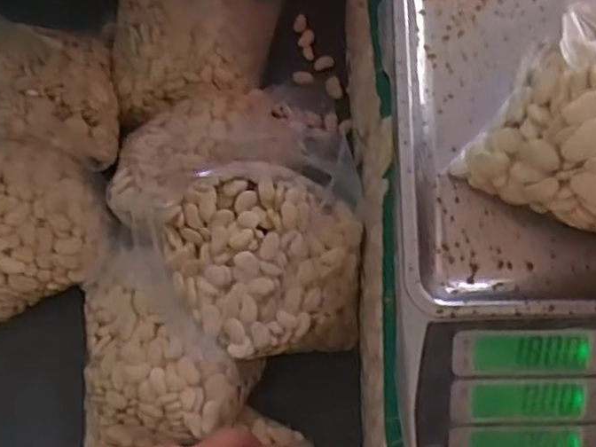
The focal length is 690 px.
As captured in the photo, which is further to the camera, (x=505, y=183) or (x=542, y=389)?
(x=542, y=389)

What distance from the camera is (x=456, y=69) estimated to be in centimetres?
42.7

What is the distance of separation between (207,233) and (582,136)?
0.31m

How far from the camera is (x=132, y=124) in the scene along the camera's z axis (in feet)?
2.23

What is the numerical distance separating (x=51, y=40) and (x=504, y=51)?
44.1 centimetres

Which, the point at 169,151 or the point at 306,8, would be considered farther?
the point at 306,8

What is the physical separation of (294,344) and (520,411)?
0.20 m

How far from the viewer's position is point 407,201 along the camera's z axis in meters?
0.39

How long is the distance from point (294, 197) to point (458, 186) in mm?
201

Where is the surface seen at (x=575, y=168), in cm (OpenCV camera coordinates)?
(14.6, -2.9, 35.8)

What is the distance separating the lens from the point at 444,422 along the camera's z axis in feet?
1.40

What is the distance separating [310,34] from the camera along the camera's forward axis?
2.439 feet

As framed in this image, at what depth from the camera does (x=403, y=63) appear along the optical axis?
0.42 m

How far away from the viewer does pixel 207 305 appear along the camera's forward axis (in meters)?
0.56

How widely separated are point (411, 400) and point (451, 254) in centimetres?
9.8

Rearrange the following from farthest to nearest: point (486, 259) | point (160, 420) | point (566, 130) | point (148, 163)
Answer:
point (148, 163) > point (160, 420) > point (486, 259) > point (566, 130)

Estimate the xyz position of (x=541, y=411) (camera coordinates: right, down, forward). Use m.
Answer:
(0.153, 0.118, 0.428)

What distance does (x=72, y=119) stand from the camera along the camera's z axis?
0.64 metres

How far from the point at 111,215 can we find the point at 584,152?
16.22 inches

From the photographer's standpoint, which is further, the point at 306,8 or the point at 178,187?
the point at 306,8

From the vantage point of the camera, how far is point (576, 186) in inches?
14.20

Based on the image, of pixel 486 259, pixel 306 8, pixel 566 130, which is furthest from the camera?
pixel 306 8

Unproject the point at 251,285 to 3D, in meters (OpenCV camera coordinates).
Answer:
(-0.037, 0.050, 0.561)
